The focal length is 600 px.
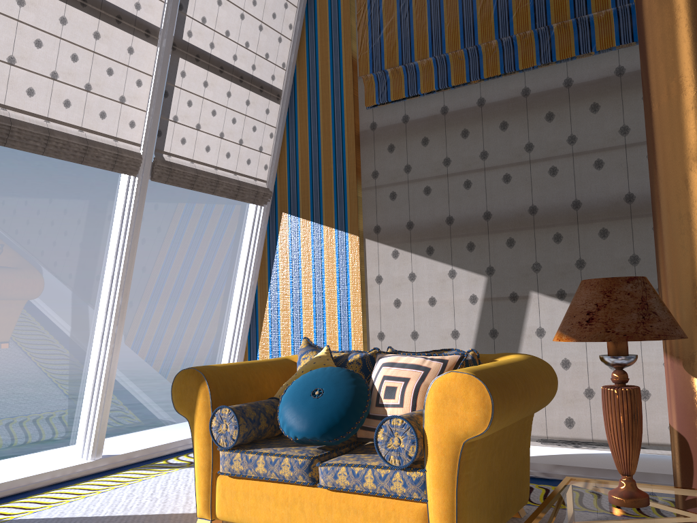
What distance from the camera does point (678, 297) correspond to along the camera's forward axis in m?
2.40

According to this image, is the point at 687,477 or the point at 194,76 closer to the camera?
the point at 687,477

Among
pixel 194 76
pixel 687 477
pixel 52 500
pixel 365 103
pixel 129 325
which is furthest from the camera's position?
pixel 129 325

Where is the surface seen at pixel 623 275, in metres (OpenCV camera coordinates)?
(1.79, 0.05, 4.13)

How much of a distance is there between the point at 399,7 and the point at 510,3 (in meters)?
0.95

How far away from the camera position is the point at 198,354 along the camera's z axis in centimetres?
2942

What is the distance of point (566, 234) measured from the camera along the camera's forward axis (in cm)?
434

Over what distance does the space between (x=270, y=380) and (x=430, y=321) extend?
1706 mm

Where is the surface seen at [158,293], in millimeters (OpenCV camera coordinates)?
(-9493, 1210, 28202)

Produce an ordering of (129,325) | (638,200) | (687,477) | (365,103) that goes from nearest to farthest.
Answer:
(687,477), (638,200), (365,103), (129,325)

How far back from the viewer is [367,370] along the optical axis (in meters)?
3.30

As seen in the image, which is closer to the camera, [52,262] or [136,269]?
[52,262]

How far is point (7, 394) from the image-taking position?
23763mm

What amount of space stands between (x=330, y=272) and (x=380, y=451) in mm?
2873

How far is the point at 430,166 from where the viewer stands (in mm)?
4920

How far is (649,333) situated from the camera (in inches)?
77.0

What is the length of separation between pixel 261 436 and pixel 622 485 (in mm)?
1772

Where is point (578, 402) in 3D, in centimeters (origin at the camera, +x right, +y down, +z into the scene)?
(152, 94, 423)

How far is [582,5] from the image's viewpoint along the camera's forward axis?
4.23 meters

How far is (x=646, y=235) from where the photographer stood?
4.08 metres

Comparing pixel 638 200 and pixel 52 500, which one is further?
pixel 638 200

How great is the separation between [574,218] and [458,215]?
886 mm

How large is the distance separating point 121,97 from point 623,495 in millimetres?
3870
